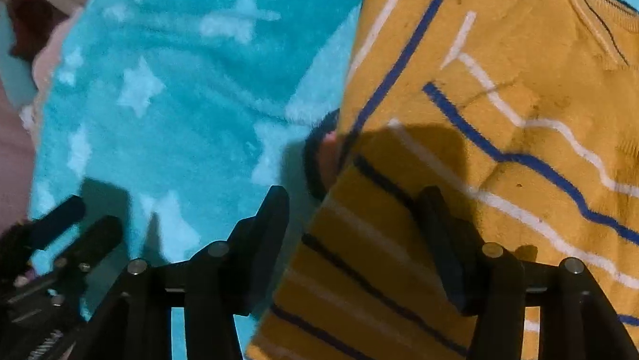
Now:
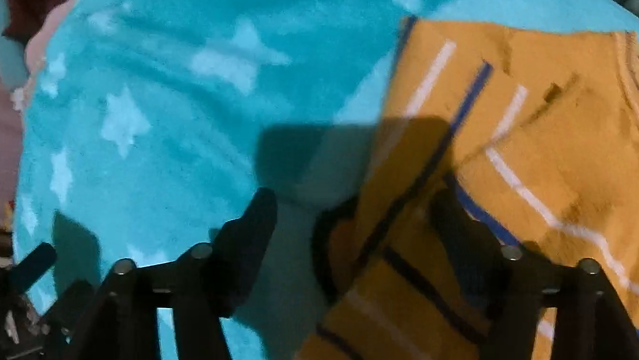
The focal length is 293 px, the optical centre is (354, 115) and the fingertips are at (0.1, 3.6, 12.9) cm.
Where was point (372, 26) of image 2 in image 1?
out of view
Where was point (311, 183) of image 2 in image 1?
[300, 104]
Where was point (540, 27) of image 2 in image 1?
out of view
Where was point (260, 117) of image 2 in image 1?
[257, 60]
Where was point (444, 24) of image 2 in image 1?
out of view
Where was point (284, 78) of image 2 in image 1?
[276, 29]
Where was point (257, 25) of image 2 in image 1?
out of view
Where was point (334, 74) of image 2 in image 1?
[317, 21]
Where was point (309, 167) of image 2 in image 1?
[298, 91]
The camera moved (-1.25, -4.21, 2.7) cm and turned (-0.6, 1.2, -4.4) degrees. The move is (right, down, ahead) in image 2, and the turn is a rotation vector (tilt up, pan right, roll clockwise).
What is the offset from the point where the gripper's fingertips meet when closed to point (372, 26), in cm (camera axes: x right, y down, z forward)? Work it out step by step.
Same point in image 1: out of view, so can't triangulate
Depth ≈ 15.7 cm
Right of the camera ≈ 1.0 cm
Down from the camera ≈ -5.0 cm
From the fingertips = (right, down, depth) − fingertips = (1.0, -5.0, 15.7) − (0.1, 3.6, 12.9) = (0.9, -8.6, 2.8) cm
If I closed now, would that point be between the fingertips? no
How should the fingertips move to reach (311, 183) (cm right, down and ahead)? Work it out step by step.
Same point in image 1: (300, 104)
Lens distortion: small
With the camera's turn undone = (300, 104) rotated by (0.6, -1.2, 4.4) degrees = (295, 97)
Parallax in y = 97 − 183 = -86 px
Pixels from centre = 97 − 115 = -18 px
Depth = (focal length × move down − pixels from centre × move ahead) / parallax = (293 × (-4.21) − (-18) × 2.7) / (-86) = (-1233.53 − (-48.6)) / (-86) = -1184.93 / (-86) = 13.8 cm
Right of the camera = (x − centre x) × depth / focal length = (311 − 354) × 13.8 / 293 = -2.0 cm
Down from the camera = (y − centre y) × depth / focal length = (183 − 115) × 13.8 / 293 = 3.2 cm
From the fingertips = (right, down, depth) − fingertips = (-2.0, 3.2, 13.8) − (0.1, 3.6, 12.9) = (-2.1, -0.4, 0.9) cm
If I closed now, would that point be between the fingertips? maybe
